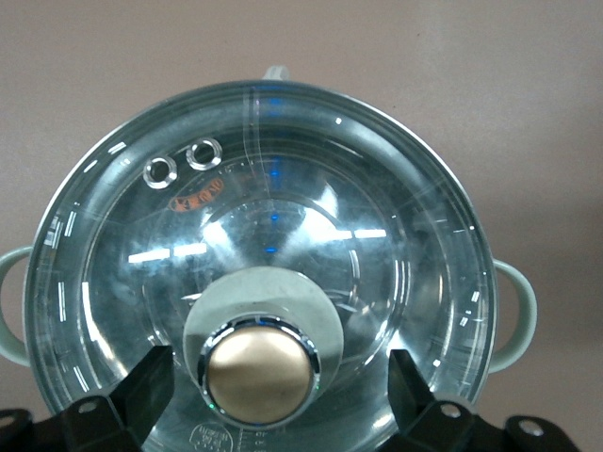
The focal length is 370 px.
Operator: Need depth of the lid @ (283, 217) from the camera. (in centimeters)
Don't guess: give "absent" if it isn't shown.
Robot: 16.8 centimeters
Operator: Give the pixel coordinates of the copper knob. Don't guess: give "absent" if it isn't shown.
Robot: (260, 379)
